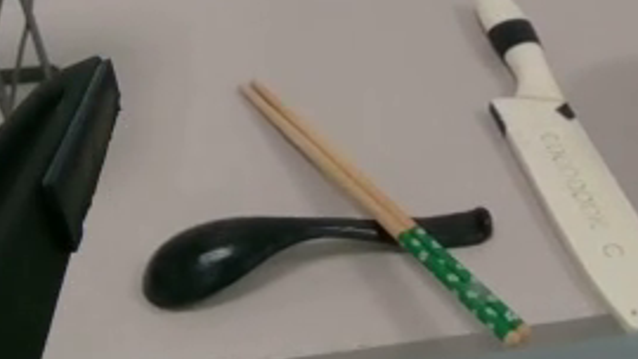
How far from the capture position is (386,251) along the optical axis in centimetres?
37.8

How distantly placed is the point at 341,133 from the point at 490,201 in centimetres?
9.5

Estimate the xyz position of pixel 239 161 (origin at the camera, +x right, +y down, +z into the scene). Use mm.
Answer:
(-43, -10, 429)

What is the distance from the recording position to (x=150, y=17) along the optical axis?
539 mm

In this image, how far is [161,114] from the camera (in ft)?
1.512

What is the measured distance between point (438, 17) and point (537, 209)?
0.610ft

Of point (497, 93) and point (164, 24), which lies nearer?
point (497, 93)

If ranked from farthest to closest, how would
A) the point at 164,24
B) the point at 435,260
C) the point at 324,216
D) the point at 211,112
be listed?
the point at 164,24, the point at 211,112, the point at 324,216, the point at 435,260

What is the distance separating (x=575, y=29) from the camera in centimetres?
51.4

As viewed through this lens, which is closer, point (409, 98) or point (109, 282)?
point (109, 282)

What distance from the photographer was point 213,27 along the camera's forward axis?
0.526m

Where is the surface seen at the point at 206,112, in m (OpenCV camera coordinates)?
(-0.066, -0.040, 0.461)

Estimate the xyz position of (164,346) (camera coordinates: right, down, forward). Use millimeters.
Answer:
(-67, 72, 347)

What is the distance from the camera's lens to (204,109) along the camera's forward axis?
1.520 feet

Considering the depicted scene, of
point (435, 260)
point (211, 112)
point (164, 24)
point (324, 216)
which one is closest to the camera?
point (435, 260)

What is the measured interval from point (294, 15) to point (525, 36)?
0.522 ft

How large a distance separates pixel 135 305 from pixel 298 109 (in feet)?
0.506

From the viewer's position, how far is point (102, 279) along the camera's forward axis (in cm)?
37.4

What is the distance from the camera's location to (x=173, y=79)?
486 mm

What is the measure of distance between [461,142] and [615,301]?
0.128 metres

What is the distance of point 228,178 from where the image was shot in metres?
0.420

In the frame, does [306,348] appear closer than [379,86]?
Yes
